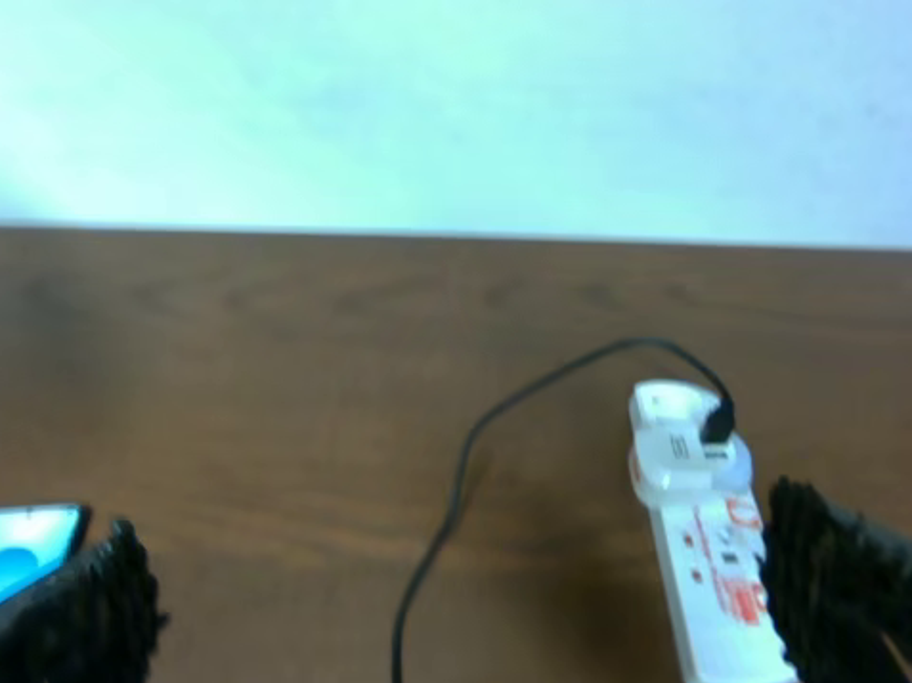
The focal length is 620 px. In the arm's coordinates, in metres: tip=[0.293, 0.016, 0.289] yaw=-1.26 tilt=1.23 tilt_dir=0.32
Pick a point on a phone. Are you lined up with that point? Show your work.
Phone: at (23, 538)
Where the gripper would land, going straight down: below the image
Gap right in the image ≈ -0.273 m
Gap up in the image ≈ 0.152 m
Image right, in the arm's axes = (cos(yaw), sin(yaw)) = (cos(-1.26), sin(-1.26)) = (0.306, -0.952)
Image up, in the arm's axes = (-sin(yaw), cos(yaw)) = (0.952, 0.306)
Move = gap right · image right + gap up · image up = -0.273 · (0.306, -0.952) + 0.152 · (0.952, 0.306) = (0.061, 0.306) m
Goal = tip + move = (0.293, 0.016) + (0.061, 0.306) = (0.354, 0.322) m
Length of the move = √(0.061² + 0.306²) = 0.312 m
Lined up (within 0.02 m)? 0.312 ≥ 0.02, so no
